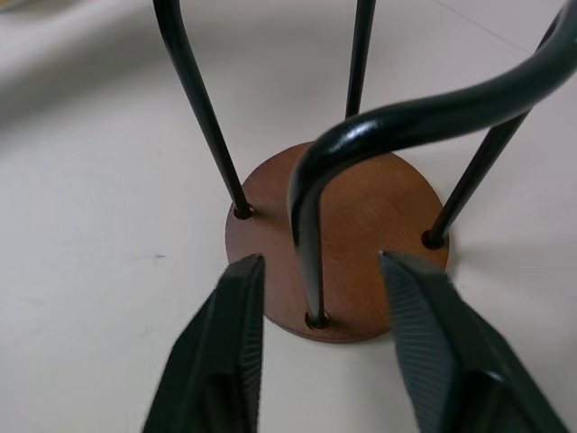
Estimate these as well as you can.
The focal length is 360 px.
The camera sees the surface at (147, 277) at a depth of 172 mm.
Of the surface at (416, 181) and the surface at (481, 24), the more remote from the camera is the surface at (481, 24).
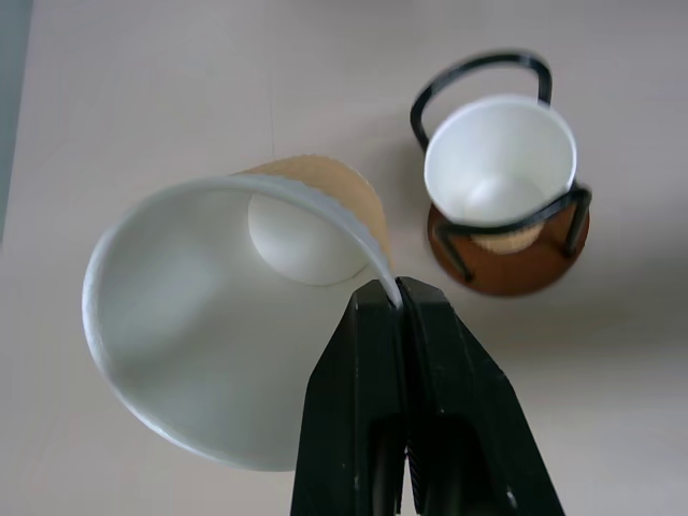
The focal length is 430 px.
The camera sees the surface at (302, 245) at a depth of 165 mm.
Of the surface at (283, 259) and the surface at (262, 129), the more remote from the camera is the surface at (262, 129).
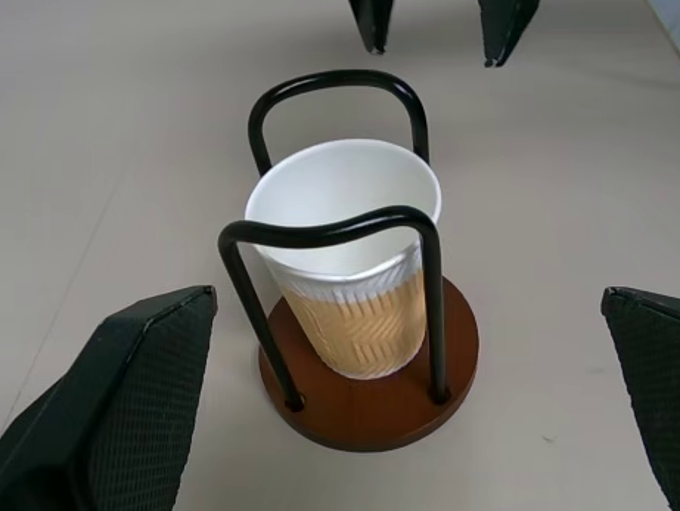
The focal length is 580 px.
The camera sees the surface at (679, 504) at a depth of 80 mm.
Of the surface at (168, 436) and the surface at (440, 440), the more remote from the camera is the surface at (440, 440).
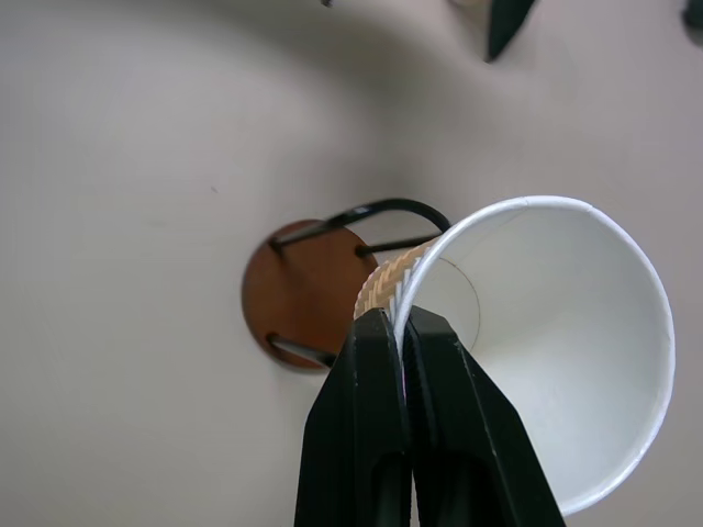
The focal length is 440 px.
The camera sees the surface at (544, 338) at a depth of 124 mm.
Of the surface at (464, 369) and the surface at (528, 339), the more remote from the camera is the surface at (528, 339).
